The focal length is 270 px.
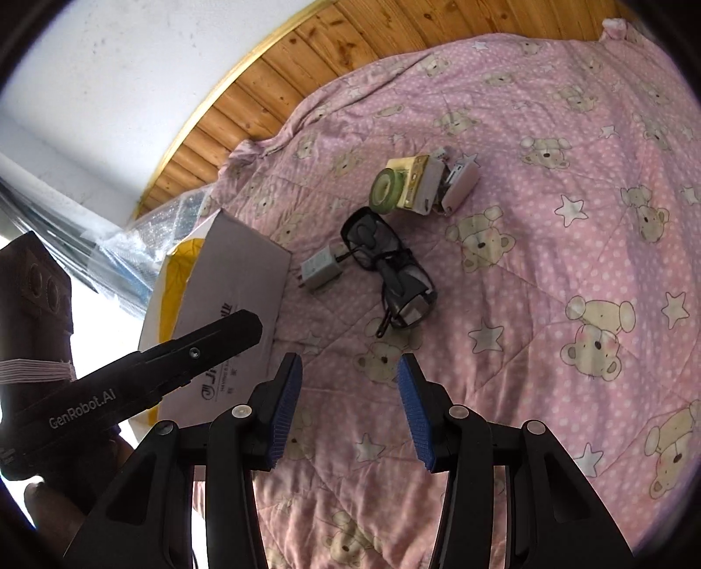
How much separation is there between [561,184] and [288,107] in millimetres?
551

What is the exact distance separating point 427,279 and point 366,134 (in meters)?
0.291

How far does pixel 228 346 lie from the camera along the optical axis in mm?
117

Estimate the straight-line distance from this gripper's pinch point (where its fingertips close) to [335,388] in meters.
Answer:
0.127

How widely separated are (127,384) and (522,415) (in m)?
0.213

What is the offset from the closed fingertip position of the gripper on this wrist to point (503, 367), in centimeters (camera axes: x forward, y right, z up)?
(3.3, 10.9, -1.8)

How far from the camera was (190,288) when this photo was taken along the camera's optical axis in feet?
0.801

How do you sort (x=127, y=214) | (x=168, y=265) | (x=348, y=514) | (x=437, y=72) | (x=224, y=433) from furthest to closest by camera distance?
(x=127, y=214) > (x=168, y=265) > (x=437, y=72) > (x=348, y=514) > (x=224, y=433)

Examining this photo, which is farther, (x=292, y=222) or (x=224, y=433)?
(x=292, y=222)

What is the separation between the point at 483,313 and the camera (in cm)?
18.7

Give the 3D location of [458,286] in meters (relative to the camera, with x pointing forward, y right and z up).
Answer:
(0.208, 0.091, 0.003)

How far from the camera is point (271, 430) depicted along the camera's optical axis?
72 millimetres

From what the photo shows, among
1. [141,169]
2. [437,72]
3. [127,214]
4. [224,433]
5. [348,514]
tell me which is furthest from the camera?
[127,214]

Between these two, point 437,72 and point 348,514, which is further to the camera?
point 437,72

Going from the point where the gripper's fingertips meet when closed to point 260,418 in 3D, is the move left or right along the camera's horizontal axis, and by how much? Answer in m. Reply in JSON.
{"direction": "left", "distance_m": 0.028}

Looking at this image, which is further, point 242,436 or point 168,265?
point 168,265

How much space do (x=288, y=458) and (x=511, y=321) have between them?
0.246m

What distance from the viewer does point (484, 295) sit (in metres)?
0.191

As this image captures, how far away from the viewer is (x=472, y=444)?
6.2cm

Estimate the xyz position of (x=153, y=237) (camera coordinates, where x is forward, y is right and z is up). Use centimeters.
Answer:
(78.3, -69.9, 18.9)

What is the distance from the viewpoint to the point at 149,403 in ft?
0.229

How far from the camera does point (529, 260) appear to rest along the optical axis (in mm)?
176

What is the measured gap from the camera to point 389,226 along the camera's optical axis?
26.6cm

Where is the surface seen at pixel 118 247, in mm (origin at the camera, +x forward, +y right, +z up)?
(784, -906, 168)

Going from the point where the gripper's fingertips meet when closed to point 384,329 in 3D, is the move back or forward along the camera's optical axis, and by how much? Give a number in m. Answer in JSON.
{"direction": "forward", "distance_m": 0.103}

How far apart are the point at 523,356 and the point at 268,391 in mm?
166

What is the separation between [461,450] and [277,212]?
0.452 metres
